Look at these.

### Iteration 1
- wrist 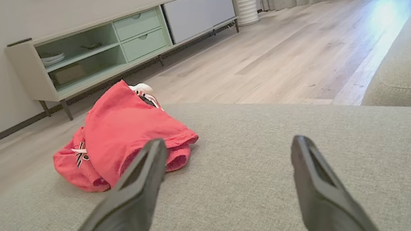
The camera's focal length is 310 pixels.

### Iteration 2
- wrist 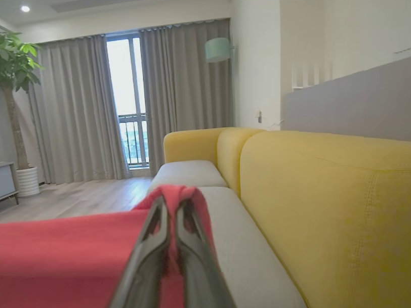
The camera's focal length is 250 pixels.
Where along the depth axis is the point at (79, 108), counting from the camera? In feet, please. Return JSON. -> {"value_ft": 11.5}
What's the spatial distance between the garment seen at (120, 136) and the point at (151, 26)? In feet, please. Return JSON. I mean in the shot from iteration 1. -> {"value_ft": 6.9}
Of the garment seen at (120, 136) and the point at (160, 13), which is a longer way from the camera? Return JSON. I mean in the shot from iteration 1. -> {"value": "point at (160, 13)"}
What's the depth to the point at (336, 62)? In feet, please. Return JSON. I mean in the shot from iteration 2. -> {"value_ft": 5.3}
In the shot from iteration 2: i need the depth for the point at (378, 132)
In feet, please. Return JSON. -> {"value_ft": 2.9}
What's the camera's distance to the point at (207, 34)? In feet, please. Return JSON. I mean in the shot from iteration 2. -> {"value_ft": 11.6}
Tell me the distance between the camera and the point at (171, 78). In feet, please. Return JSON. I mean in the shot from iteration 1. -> {"value_ft": 7.3}
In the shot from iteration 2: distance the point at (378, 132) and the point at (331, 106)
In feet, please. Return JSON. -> {"value_ft": 1.0}
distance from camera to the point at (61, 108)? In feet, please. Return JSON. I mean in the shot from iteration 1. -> {"value_ft": 7.5}
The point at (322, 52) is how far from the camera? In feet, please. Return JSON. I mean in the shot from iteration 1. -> {"value_ft": 6.1}
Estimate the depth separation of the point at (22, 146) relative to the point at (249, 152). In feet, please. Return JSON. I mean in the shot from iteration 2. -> {"value_ft": 4.9}
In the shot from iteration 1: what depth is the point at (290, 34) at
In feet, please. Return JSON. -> {"value_ft": 8.1}
